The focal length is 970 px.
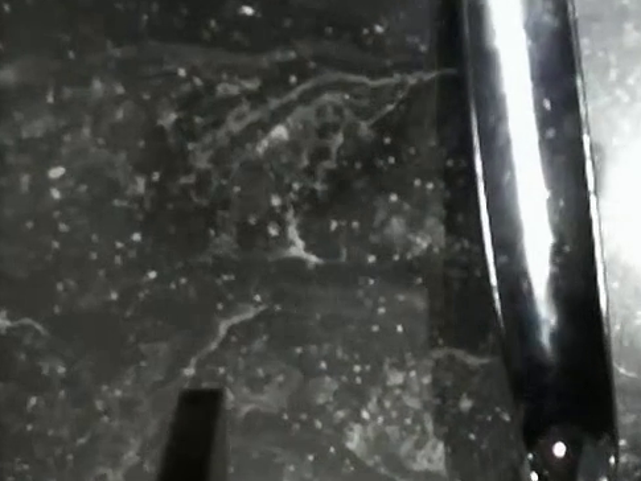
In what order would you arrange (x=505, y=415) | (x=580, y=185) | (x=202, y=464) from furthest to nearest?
(x=505, y=415), (x=580, y=185), (x=202, y=464)

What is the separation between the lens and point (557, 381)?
182 millimetres

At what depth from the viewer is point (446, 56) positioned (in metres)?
0.182

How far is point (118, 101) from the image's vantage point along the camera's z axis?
0.182 meters

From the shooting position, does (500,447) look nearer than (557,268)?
No

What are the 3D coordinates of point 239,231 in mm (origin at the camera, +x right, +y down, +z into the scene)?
(-16, -2, 190)

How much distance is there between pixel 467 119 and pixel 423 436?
0.221 feet

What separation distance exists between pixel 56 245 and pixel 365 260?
0.199 ft

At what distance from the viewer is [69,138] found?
18.3 cm

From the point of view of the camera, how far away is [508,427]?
20.5 cm

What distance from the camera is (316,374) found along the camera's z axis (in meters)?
0.199

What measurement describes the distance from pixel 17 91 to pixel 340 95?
59 mm

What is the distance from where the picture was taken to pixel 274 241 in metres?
0.190

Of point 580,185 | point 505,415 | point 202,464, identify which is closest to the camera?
point 202,464

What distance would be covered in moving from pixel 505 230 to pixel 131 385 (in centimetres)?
8.1

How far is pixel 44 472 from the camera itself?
0.202 metres

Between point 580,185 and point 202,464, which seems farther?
point 580,185

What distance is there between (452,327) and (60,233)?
80 millimetres

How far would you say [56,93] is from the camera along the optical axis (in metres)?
0.181

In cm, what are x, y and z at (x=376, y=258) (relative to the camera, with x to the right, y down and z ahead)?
(1.1, 0.4, 19.2)

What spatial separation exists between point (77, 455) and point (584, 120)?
4.80 inches

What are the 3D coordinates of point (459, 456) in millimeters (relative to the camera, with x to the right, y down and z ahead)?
(30, 47, 206)
